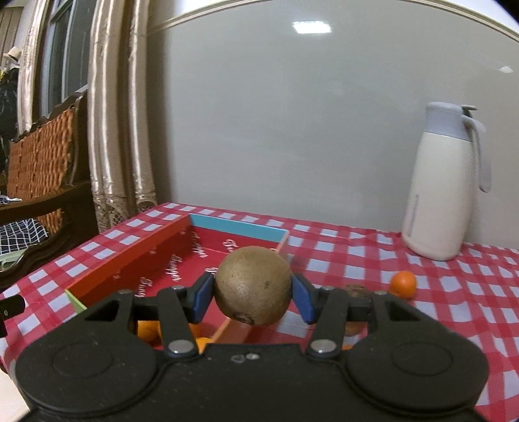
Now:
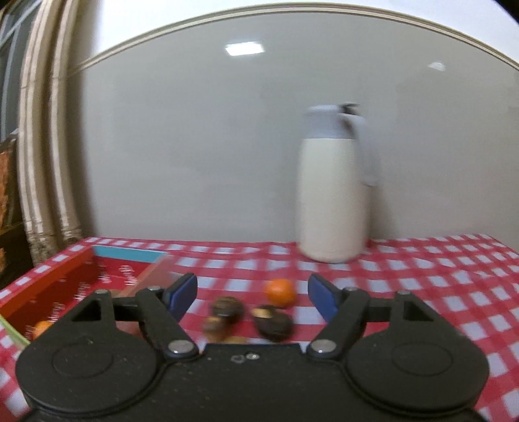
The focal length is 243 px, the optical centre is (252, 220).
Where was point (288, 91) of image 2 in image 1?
[402, 79]
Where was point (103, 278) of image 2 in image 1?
[199, 251]
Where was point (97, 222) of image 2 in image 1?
[174, 187]
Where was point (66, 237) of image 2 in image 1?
[139, 200]
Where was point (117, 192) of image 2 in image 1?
[204, 158]
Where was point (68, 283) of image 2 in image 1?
[158, 256]
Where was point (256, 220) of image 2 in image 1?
[357, 205]
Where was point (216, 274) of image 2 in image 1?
[329, 258]
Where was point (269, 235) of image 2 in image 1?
[367, 222]
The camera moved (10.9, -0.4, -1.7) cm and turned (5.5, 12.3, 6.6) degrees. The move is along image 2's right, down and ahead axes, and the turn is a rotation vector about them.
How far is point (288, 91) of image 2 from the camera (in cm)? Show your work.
In image 1: (402, 79)
Lens distortion: too large to triangulate
Depth ≈ 45.7 cm
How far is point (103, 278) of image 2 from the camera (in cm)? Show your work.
In image 1: (199, 251)
Lens distortion: too large to triangulate
Depth ≈ 36.6 cm
